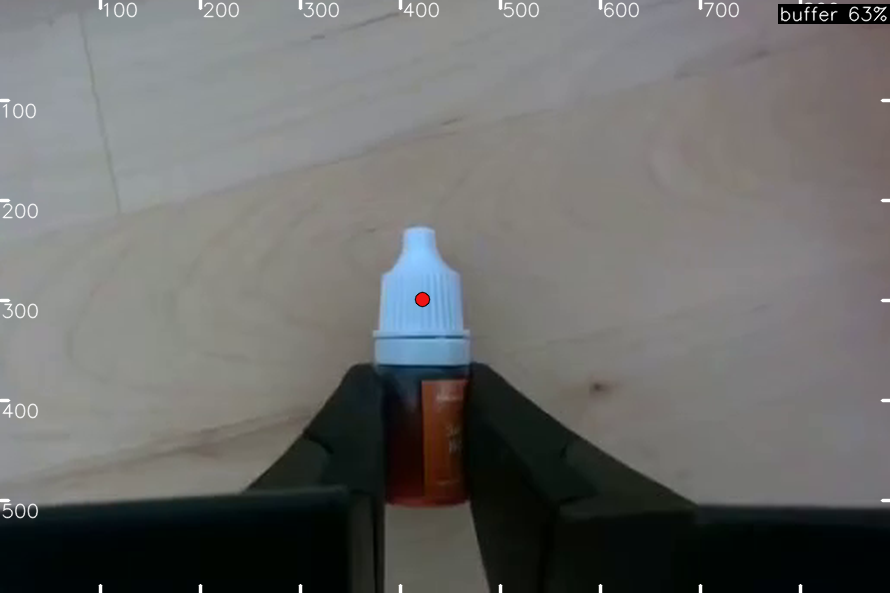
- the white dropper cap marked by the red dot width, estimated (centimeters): 1.3
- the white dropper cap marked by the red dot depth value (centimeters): 9.2
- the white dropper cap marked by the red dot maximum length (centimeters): 2.4
